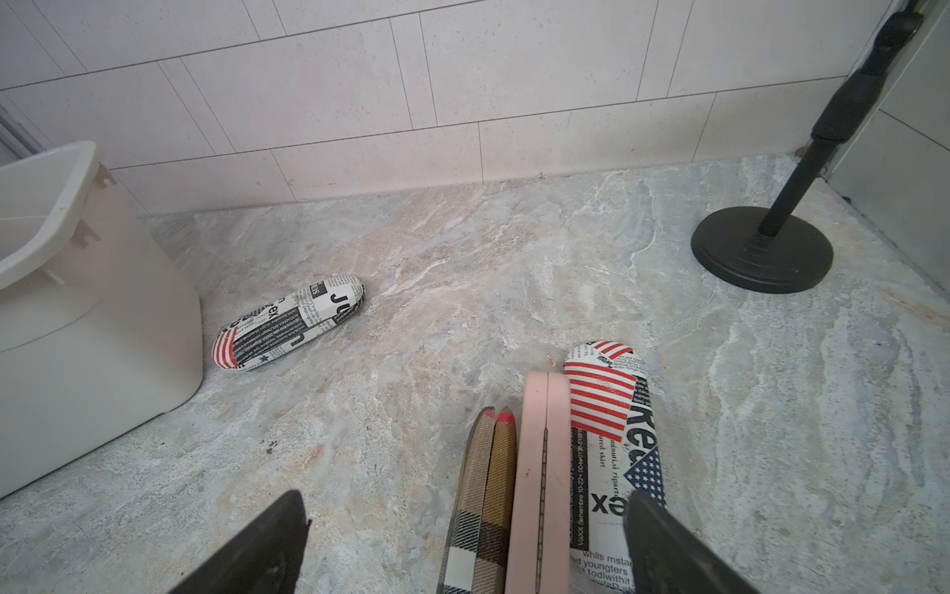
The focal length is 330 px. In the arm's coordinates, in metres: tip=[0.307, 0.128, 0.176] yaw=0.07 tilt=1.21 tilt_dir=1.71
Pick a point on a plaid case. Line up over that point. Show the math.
Plaid case: pixel (477, 494)
Going straight down, the gripper lands at: (496, 569)
Offset right in the image ≈ -0.009 m
Offset up in the image ≈ 0.034 m
Image right, in the arm's axes = (cos(yaw), sin(yaw)) = (cos(0.07), sin(0.07)) = (0.998, 0.070)
Image up, in the arm's axes = (-sin(yaw), cos(yaw)) = (-0.070, 0.998)
Move = offset right × image right + offset up × image up = -0.009 × (0.998, 0.070) + 0.034 × (-0.070, 0.998) = (-0.011, 0.033) m
New position = tip + move = (0.307, 0.128) + (-0.011, 0.033) = (0.296, 0.161) m
Length of the move = √((-0.011)² + 0.033²) = 0.035 m
Lined up already (within 0.02 m)? 0.035 ≥ 0.02, so no
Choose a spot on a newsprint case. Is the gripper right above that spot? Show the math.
Newsprint case: pixel (290, 321)
Going straight down, the gripper lands at: (496, 569)
Offset right in the image ≈ -0.201 m
Offset up in the image ≈ 0.198 m
Image right, in the arm's axes = (cos(yaw), sin(yaw)) = (cos(0.07), sin(0.07)) = (0.998, 0.070)
Image up, in the arm's axes = (-sin(yaw), cos(yaw)) = (-0.070, 0.998)
Move = offset right × image right + offset up × image up = -0.201 × (0.998, 0.070) + 0.198 × (-0.070, 0.998) = (-0.214, 0.184) m
New position = tip + move = (0.307, 0.128) + (-0.214, 0.184) = (0.093, 0.312) m
Length of the move = √((-0.214)² + 0.184²) = 0.282 m
Lined up (within 0.02 m)? 0.282 ≥ 0.02, so no
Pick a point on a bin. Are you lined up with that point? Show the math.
Bin: pixel (76, 309)
Going straight down, the gripper lands at: (496, 569)
Offset right in the image ≈ -0.282 m
Offset up in the image ≈ 0.133 m
Image right, in the arm's axes = (cos(yaw), sin(yaw)) = (cos(0.07), sin(0.07)) = (0.998, 0.070)
Image up, in the arm's axes = (-sin(yaw), cos(yaw)) = (-0.070, 0.998)
Move = offset right × image right + offset up × image up = -0.282 × (0.998, 0.070) + 0.133 × (-0.070, 0.998) = (-0.291, 0.113) m
New position = tip + move = (0.307, 0.128) + (-0.291, 0.113) = (0.016, 0.241) m
Length of the move = √((-0.291)² + 0.113²) = 0.312 m
Lined up (within 0.02 m)? 0.312 ≥ 0.02, so no
